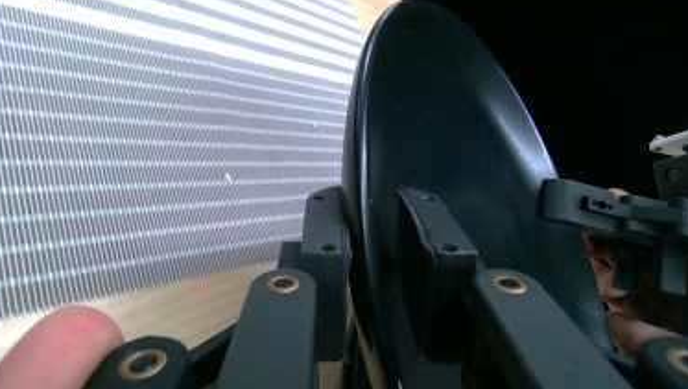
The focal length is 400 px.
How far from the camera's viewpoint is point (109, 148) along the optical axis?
19.4cm

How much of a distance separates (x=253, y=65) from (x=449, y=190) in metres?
0.189

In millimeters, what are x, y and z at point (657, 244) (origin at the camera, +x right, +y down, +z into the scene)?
(177, 28, 228)

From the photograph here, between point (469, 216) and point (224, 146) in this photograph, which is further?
point (224, 146)

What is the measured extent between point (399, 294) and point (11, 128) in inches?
6.98

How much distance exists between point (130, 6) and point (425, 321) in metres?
0.262

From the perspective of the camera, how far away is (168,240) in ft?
0.635

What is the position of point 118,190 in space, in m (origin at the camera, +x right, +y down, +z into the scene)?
(-0.107, -0.002, 0.188)

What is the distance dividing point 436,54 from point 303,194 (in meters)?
0.127

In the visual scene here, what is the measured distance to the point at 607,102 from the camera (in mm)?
1036

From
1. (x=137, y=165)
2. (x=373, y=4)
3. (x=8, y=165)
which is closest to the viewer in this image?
(x=8, y=165)

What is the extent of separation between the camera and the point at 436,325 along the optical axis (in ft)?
0.259

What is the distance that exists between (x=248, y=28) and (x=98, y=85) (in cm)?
14.5

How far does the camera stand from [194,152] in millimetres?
228

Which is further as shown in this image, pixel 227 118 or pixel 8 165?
pixel 227 118

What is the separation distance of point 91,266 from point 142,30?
152mm

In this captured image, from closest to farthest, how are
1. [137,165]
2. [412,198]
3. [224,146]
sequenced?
[412,198], [137,165], [224,146]

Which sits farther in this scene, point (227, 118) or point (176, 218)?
point (227, 118)

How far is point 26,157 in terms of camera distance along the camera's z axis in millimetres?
167

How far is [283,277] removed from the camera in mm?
71

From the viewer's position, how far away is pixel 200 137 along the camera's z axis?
9.28 inches

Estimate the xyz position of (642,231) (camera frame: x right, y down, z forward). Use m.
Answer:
(0.165, 0.020, 0.223)

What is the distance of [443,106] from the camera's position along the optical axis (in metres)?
0.197
